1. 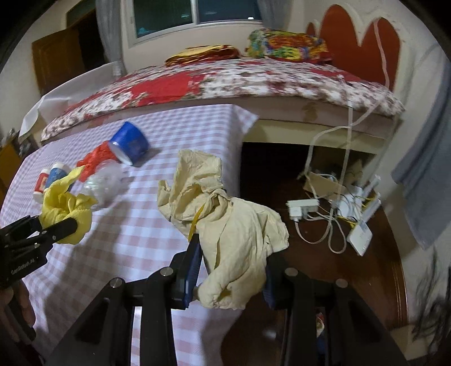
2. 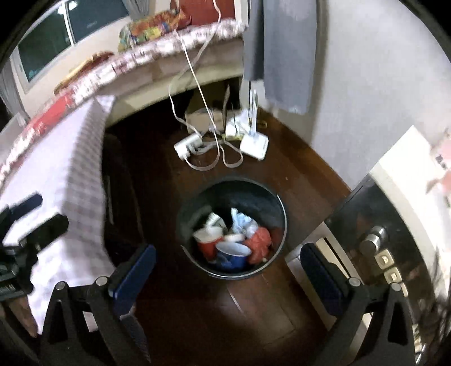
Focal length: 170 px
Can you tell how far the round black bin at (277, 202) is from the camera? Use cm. 38.0 cm
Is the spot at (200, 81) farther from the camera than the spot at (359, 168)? yep
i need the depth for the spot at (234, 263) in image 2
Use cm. 36.1 cm
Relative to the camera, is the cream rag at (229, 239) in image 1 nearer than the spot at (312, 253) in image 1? yep
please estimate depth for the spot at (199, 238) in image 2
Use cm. 41.5 cm
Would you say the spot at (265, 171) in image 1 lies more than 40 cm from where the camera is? yep
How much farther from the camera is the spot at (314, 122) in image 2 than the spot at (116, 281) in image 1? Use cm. 52.5 cm
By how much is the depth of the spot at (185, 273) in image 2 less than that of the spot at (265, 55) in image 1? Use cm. 40.0 cm
